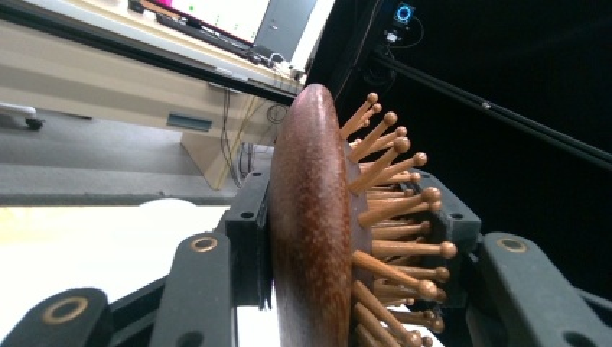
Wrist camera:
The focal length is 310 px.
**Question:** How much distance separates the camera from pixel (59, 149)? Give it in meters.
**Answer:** Its depth is about 1.474 m.

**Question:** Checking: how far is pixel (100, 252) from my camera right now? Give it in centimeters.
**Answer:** Estimated at 36.7 cm.

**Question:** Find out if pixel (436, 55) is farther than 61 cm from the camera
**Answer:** Yes.

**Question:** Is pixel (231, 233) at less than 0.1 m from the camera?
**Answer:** Yes.

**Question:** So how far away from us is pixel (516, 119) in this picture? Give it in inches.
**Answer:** 40.5 in.

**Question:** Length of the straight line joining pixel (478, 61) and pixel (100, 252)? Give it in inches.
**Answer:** Looks like 51.2 in.

